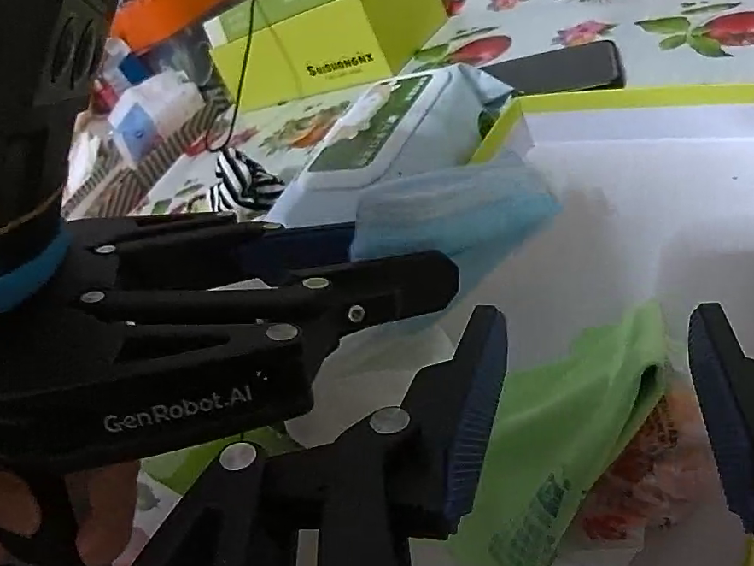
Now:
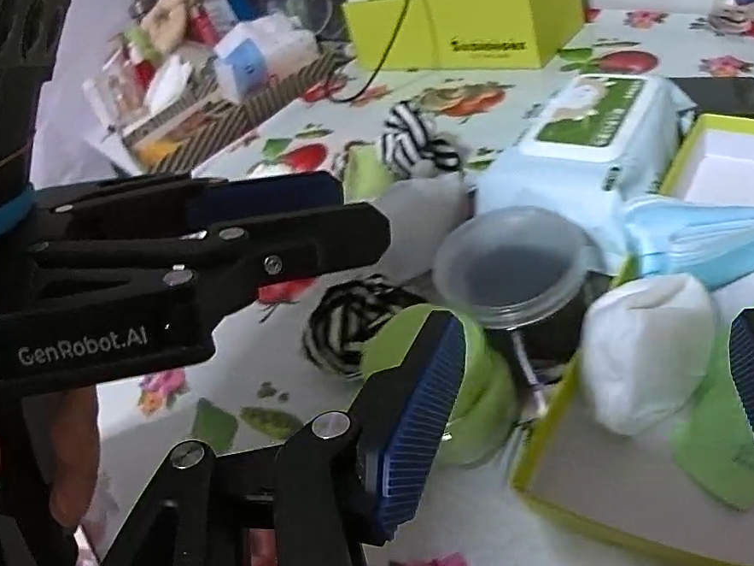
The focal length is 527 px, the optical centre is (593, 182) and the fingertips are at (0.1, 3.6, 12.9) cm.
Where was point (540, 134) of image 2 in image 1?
[313, 163]
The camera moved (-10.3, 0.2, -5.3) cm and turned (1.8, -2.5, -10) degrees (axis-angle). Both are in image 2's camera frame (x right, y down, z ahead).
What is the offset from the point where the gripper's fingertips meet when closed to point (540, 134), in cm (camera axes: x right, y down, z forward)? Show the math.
In image 1: (313, 163)
Lens distortion: too large to triangulate
Estimated depth ≈ 31.3 cm
Right of the camera = (x - centre x) × depth / focal length = (540 - 593) × 31.3 / 527 = -3.1 cm
Down from the camera = (y - centre y) × depth / focal length = (134 - 182) × 31.3 / 527 = -2.9 cm
From the fingertips = (right, down, depth) - fingertips = (-3.1, -2.9, 31.3) - (0.1, 3.6, 12.9) = (-3.2, -6.5, 18.4) cm
If I closed now, would that point be between the fingertips? no
